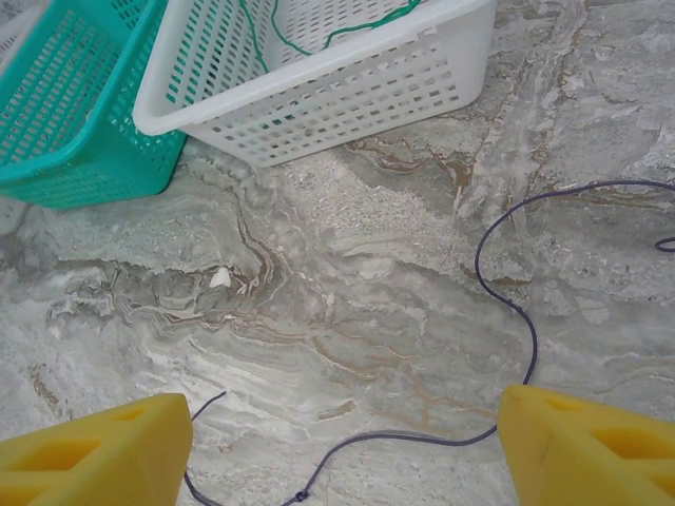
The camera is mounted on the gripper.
[request] Distance from the jaw tips to the white basket at pixel 406,71 along the approach axis (mm)?
[reply] around 197 millimetres
[request] whats the distance to the teal basket at pixel 74,150 from the gripper fingers
In mm, please.
[reply] around 318 millimetres
[request] to reach the white basket at pixel 406,71 do the jaws go right?
[reply] yes
[request] Please report the up or down distance, in the wrist camera image, between the gripper's pointing line and the white basket at pixel 406,71. In mm, please.
[reply] up by 66 millimetres
